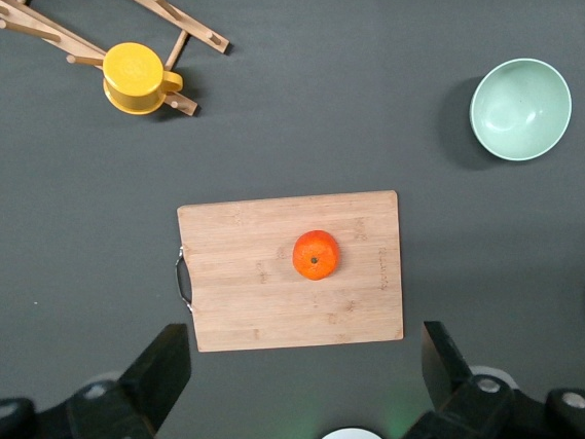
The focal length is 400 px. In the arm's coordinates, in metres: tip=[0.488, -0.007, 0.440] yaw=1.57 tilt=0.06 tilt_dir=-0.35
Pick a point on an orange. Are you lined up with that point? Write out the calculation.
Orange: at (316, 252)
Where the gripper would land: (331, 198)
Error right in the picture ≈ -0.021 m
Error up in the picture ≈ -0.067 m
Picture right, in the arm's axes = (cos(yaw), sin(yaw)) = (cos(1.57), sin(1.57)) = (0.001, 1.000)
Picture up, in the arm's axes = (-sin(yaw), cos(yaw)) = (-1.000, 0.001)
Move = error right × picture right + error up × picture up = -0.021 × (0.001, 1.000) + (-0.067) × (-1.000, 0.001) = (0.067, -0.021) m
New position = tip + move = (0.488, -0.007) + (0.067, -0.021) = (0.555, -0.028) m
Length of the move = √(0.067² + (-0.021)²) = 0.070 m
Lined up (within 0.02 m)? 0.070 ≥ 0.02, so no
